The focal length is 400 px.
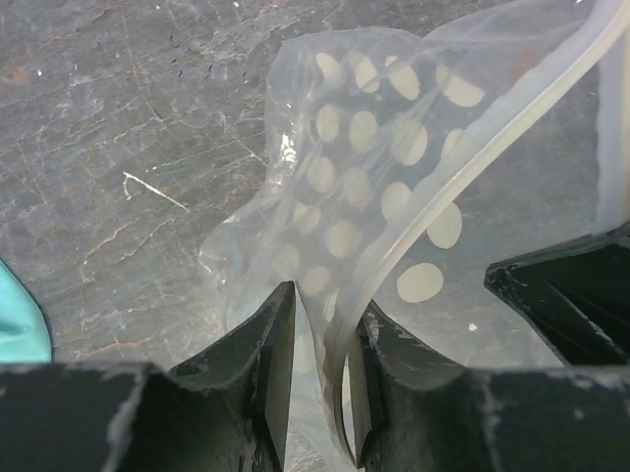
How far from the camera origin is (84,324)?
1.161ft

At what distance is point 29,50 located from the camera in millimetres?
369

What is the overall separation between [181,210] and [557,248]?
296 millimetres

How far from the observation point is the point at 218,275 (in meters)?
0.356

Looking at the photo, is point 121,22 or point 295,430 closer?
point 295,430

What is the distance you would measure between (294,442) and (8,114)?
1.280ft

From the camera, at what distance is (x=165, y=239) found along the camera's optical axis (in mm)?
358

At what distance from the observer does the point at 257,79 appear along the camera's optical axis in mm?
367

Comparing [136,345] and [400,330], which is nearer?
[400,330]

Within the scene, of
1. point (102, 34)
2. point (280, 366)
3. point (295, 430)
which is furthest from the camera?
point (102, 34)

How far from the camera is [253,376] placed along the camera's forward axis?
0.243ft

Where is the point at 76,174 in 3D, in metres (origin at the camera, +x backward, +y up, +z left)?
(-0.362, 0.055, 0.214)

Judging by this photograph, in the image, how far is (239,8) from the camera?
37.1 cm

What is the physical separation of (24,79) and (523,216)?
47.2 cm

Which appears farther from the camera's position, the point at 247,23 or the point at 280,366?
the point at 247,23

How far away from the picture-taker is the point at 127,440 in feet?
0.103

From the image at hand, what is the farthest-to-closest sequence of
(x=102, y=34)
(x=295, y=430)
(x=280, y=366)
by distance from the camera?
(x=102, y=34), (x=295, y=430), (x=280, y=366)

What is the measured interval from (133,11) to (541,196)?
412mm

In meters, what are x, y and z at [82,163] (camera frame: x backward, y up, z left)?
(-0.363, 0.065, 0.209)

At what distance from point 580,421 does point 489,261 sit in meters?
0.353

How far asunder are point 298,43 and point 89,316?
0.309 metres

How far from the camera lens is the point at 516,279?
180mm

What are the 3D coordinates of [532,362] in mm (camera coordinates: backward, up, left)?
(-350, -114, -195)
